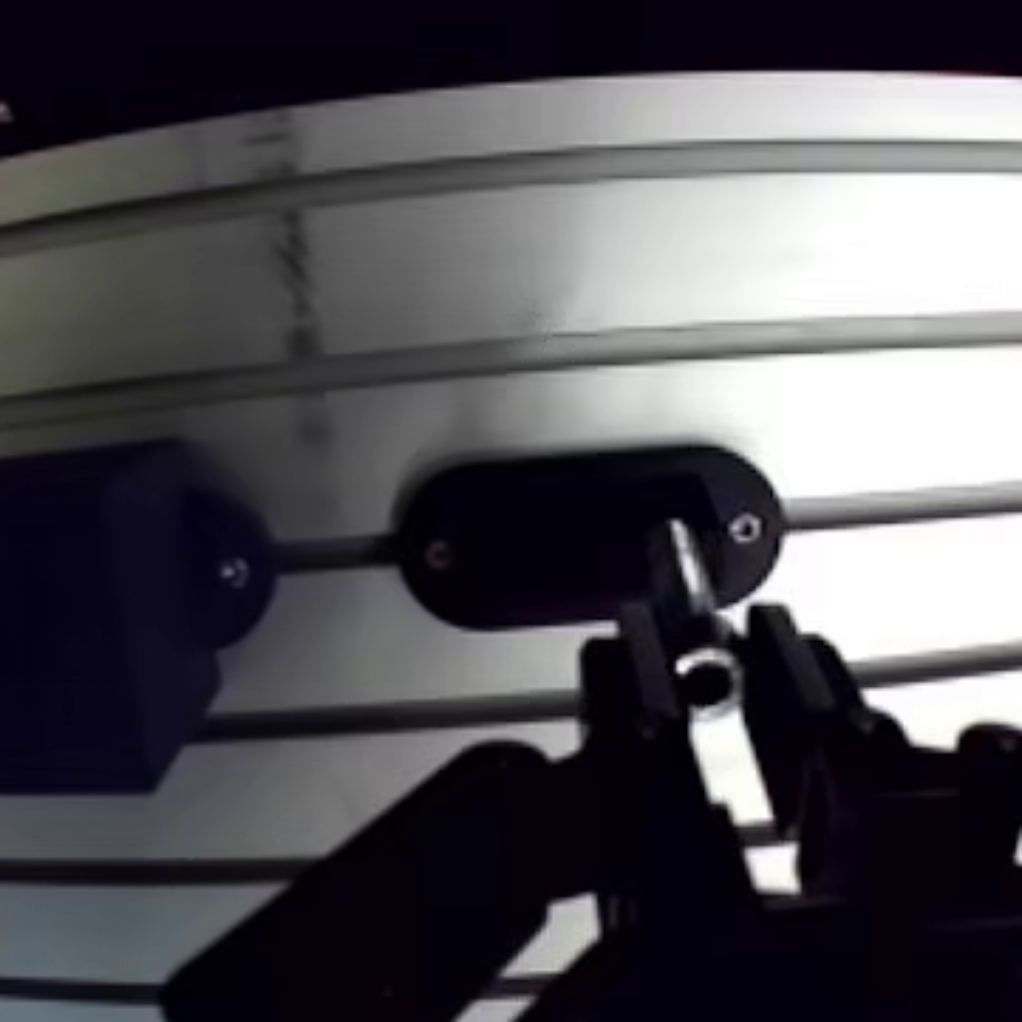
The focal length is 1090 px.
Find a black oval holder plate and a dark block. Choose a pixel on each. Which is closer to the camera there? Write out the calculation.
Black oval holder plate: at (522, 542), depth: about 28.7 cm
Dark block: at (26, 570), depth: about 22.9 cm
Compare the depths: 22.9 < 28.7
Answer: dark block
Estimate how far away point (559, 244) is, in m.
0.280
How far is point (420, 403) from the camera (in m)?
0.290
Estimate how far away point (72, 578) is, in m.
0.230
